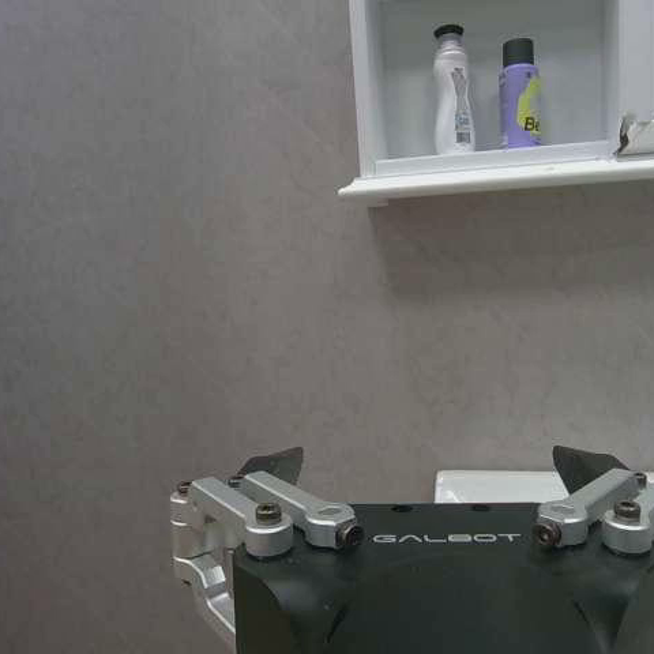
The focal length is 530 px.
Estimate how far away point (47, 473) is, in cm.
87.1
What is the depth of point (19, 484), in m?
0.886
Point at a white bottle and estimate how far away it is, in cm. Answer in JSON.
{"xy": [455, 126], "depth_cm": 59.5}
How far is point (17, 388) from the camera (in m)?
0.853
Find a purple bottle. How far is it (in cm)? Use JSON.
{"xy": [518, 78], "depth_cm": 57.5}
